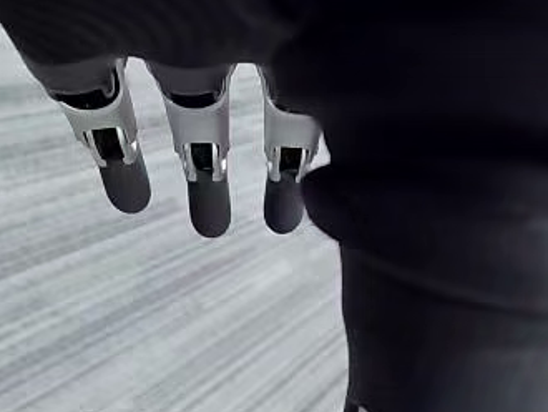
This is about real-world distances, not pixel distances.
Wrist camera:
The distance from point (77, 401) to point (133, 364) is 84 millimeters.
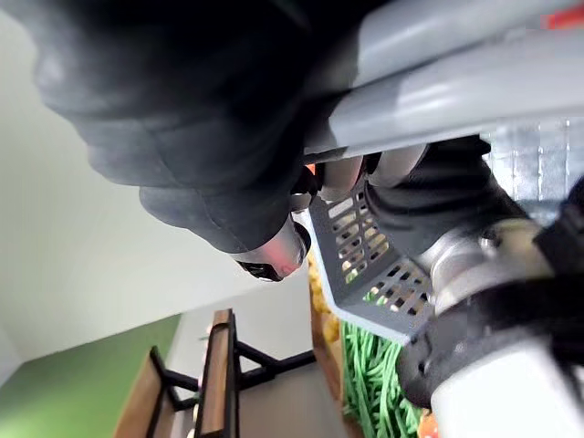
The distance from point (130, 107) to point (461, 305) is 135 millimeters.
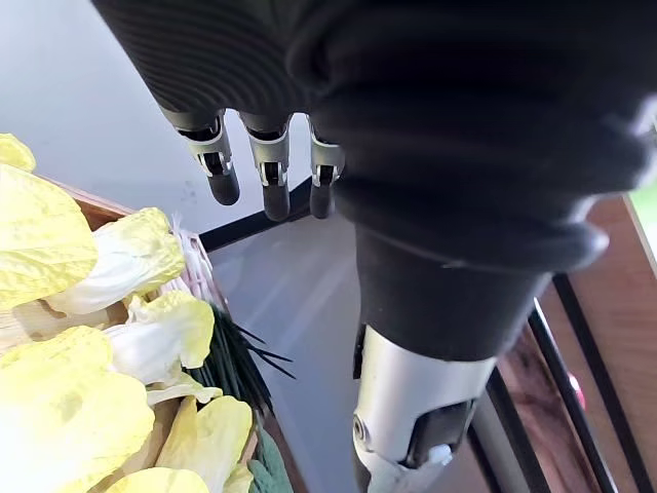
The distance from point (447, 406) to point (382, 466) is 38 millimeters.
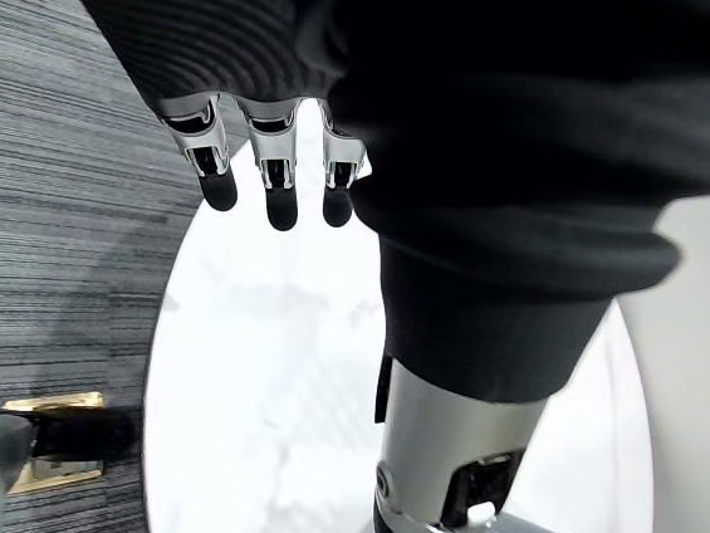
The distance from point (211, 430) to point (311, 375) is 81 millimeters.
